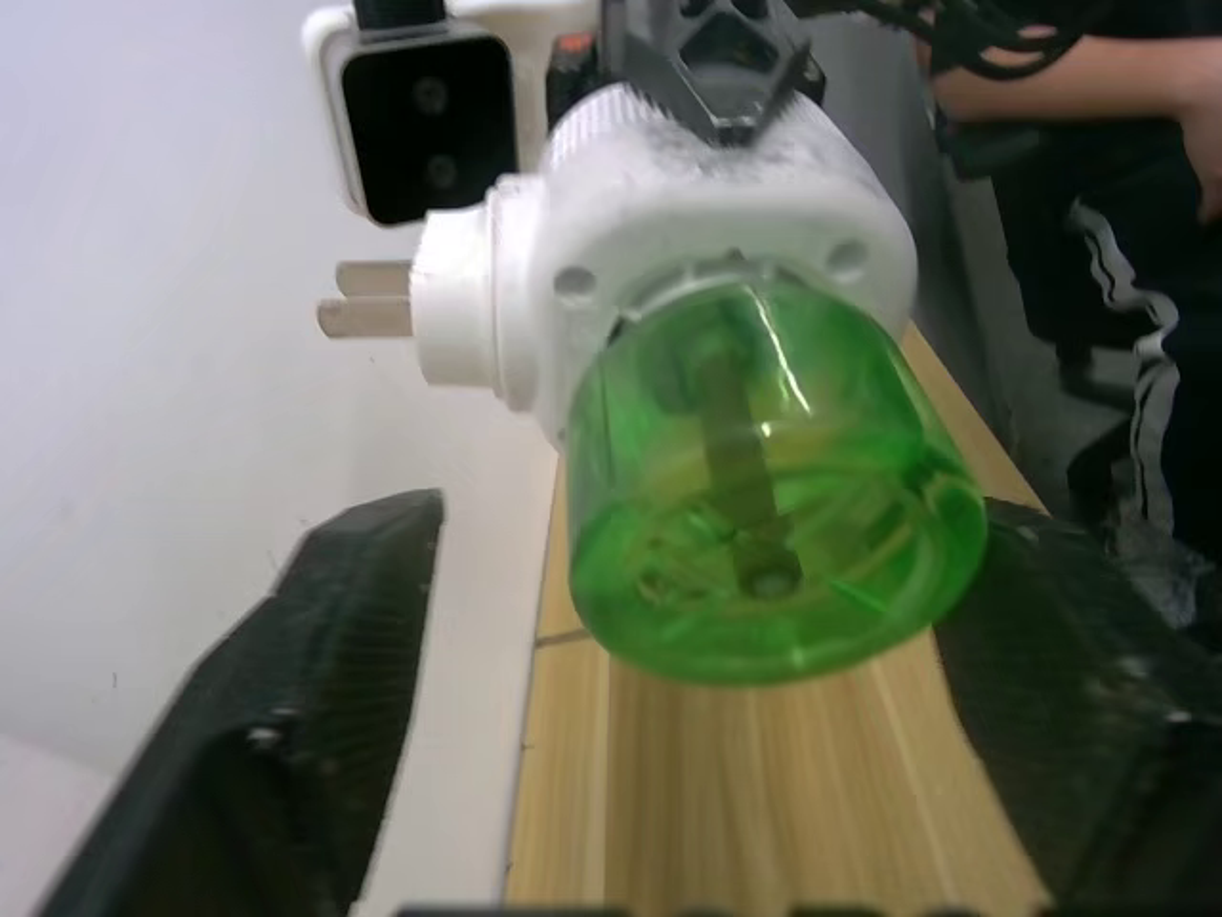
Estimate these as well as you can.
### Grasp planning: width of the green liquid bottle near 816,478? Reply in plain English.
The true width of the green liquid bottle near 816,478 is 4.4 centimeters.

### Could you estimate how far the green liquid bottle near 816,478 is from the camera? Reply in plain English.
Measured from the camera, the green liquid bottle near 816,478 is 7.5 centimeters away.

